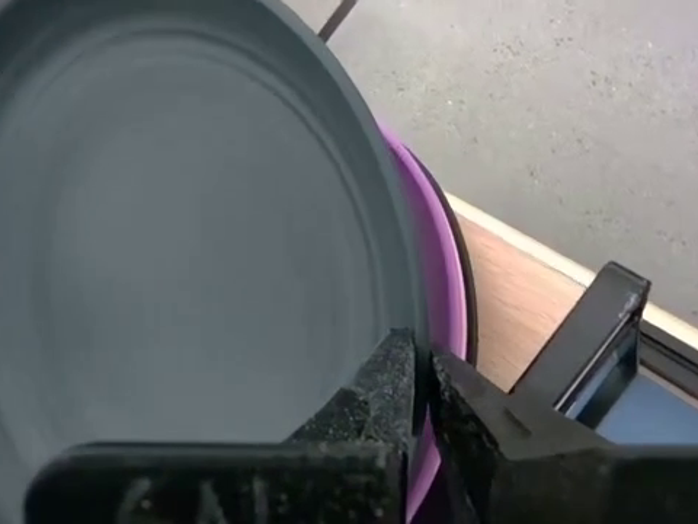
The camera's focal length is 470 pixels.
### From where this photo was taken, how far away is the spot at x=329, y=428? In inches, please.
2.5 in

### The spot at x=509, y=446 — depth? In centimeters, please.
5.7 cm

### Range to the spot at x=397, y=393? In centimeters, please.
7.4 cm

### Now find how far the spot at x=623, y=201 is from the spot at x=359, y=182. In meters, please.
1.160 m

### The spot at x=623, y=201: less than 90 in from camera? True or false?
true

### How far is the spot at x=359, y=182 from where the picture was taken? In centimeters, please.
11.5 cm

